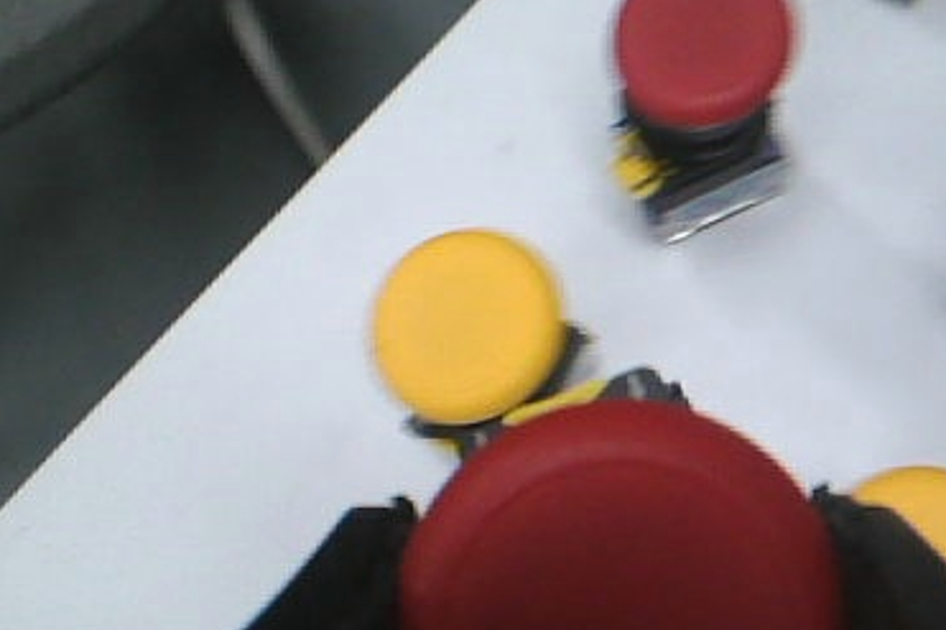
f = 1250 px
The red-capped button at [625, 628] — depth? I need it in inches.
Roughly 4.2 in.

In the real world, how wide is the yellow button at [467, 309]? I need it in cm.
I'd put it at 3.7 cm.

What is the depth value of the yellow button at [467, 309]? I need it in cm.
Close to 23.9 cm.

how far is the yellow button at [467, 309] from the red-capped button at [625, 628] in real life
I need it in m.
Around 0.139 m.

